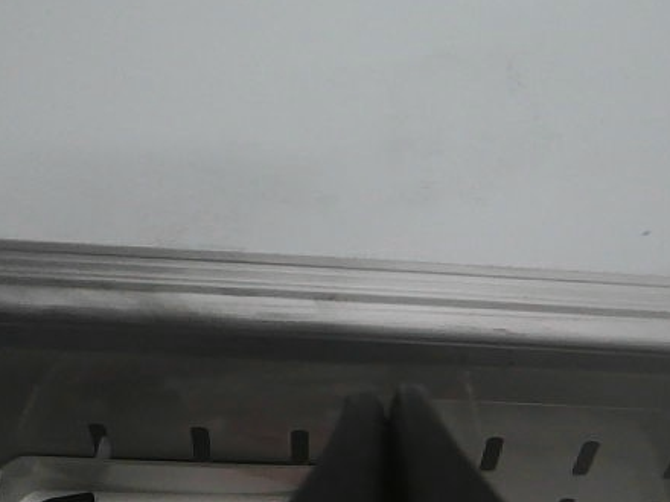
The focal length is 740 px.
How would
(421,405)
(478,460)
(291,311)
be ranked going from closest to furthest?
1. (421,405)
2. (291,311)
3. (478,460)

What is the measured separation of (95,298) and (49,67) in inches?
2.58

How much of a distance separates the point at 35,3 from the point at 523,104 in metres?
0.136

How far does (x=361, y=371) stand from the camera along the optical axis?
0.691 ft

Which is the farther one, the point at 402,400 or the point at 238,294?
the point at 238,294

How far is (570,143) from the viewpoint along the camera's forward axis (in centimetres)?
20.7

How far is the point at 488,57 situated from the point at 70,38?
0.376 feet

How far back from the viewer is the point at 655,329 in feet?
0.626

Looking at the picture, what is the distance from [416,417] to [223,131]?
12.8cm

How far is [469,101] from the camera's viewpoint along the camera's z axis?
0.209 meters

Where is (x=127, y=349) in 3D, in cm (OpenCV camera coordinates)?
(-5.8, 2.7, 21.4)

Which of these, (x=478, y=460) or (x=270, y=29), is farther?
(x=478, y=460)

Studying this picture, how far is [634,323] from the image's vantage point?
0.191 m

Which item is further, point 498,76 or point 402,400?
point 498,76

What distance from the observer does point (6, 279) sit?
0.195m

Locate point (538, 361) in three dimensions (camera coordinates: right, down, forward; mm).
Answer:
(56, 31, 203)

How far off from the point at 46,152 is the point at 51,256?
30mm

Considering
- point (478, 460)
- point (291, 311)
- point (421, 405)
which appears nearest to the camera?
point (421, 405)

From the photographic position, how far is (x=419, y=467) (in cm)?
8.8

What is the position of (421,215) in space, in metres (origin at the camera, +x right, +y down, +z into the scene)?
(0.023, -0.010, 0.202)

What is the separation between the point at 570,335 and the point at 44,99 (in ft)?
0.504

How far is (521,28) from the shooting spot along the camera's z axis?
210 mm

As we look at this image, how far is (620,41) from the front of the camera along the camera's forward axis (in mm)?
211
